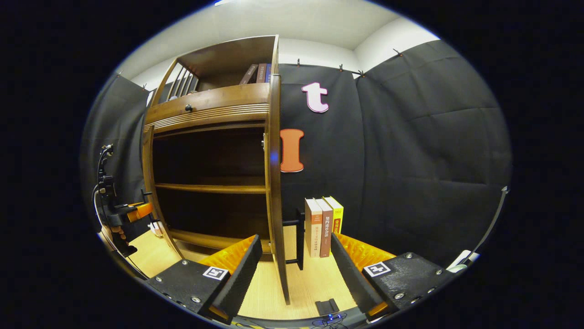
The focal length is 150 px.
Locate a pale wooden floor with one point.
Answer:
[310, 283]

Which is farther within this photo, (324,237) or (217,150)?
(217,150)

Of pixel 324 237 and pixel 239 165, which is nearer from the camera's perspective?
pixel 324 237

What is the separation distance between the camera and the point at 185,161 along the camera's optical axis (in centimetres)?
78.9

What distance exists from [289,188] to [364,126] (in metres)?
0.910

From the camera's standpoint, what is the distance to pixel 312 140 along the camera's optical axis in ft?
3.467

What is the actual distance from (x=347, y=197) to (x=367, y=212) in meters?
0.262

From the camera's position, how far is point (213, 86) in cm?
71.9

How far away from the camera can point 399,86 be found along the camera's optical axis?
2.355 ft

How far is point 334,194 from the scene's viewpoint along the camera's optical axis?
1094 mm

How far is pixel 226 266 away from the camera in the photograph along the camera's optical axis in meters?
0.076

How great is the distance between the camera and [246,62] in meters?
0.662

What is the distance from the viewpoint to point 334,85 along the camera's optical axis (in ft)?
3.555

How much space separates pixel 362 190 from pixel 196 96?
1.317 metres

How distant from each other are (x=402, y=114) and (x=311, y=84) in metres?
0.772

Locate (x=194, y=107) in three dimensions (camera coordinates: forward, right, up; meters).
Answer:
(0.389, -0.349, 0.243)

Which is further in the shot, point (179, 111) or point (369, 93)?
point (369, 93)

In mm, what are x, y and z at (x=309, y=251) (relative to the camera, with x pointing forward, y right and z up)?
(360, 48, -272)

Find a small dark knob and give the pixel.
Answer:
[187, 108]
